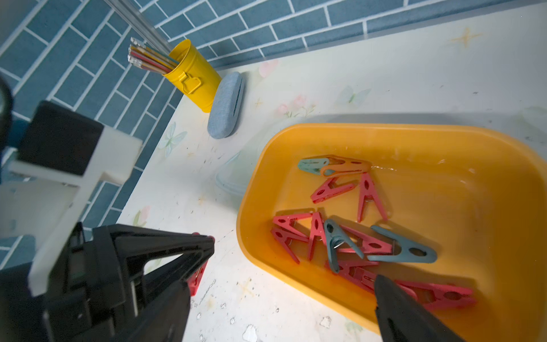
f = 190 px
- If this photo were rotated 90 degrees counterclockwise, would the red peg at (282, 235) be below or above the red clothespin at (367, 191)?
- Below
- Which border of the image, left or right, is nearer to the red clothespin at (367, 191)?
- Right
